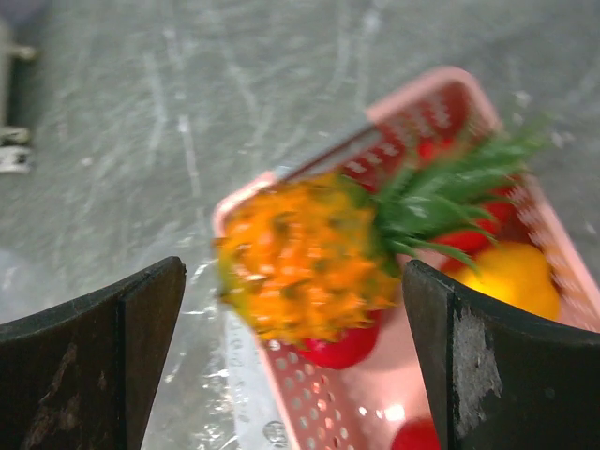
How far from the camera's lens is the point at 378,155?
283 millimetres

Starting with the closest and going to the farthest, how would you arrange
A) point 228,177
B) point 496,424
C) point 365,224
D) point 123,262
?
point 496,424
point 365,224
point 228,177
point 123,262

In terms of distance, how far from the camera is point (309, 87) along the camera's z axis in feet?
1.173

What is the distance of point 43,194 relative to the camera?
0.544 metres

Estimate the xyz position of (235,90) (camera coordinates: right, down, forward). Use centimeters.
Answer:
(-7.7, -14.2, 39.6)

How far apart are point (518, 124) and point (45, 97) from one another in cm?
63.1

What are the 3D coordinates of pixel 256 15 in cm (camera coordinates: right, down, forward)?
(-5.4, -22.0, 38.9)

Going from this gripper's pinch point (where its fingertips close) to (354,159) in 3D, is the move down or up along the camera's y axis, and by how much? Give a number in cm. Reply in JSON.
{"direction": "up", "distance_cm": 6.4}

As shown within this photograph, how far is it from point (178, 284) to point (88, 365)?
5.9 cm

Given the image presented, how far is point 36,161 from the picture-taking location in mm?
556

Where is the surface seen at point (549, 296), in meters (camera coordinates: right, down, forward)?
(0.150, 0.046, 0.226)

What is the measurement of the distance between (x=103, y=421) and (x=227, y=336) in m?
0.305

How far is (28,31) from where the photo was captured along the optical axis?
22.71 inches

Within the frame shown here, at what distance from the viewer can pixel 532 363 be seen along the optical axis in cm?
6.4

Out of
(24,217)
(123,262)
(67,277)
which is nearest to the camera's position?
(123,262)

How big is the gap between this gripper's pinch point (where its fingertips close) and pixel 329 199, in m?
0.047

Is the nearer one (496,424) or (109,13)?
(496,424)

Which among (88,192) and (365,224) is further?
(88,192)

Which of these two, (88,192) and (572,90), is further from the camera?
(88,192)

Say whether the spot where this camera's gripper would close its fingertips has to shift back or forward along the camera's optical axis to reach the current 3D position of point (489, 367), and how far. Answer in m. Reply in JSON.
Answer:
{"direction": "back", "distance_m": 0.071}

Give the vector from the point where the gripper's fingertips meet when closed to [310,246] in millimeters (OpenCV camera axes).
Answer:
(5, -5, 30)

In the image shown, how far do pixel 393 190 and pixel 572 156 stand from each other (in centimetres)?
16.6

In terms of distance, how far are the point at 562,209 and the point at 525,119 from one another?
72 millimetres

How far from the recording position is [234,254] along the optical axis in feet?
0.635

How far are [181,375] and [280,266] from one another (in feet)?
0.995

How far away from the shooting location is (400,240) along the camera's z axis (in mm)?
190

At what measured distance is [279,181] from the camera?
0.893 feet
